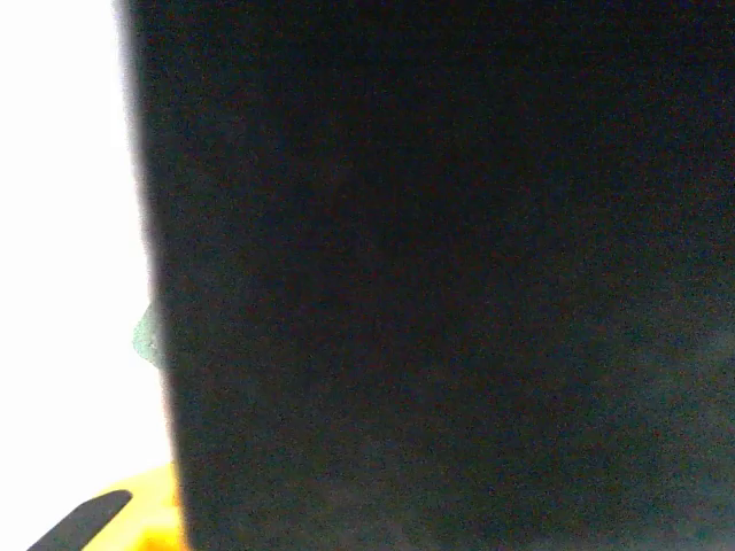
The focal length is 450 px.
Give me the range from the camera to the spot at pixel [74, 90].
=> 99 millimeters from the camera.
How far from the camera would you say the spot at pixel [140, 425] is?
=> 96 millimeters or so.
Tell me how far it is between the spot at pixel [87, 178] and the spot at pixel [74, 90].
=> roughly 20 millimeters
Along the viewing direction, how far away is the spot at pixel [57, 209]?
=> Roughly 97 millimeters.
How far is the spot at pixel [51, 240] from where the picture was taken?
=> Roughly 96 millimeters.
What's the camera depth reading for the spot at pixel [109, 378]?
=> Estimated at 96 millimeters.
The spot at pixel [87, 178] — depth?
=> The camera is 98 millimeters from the spot at pixel [87, 178].
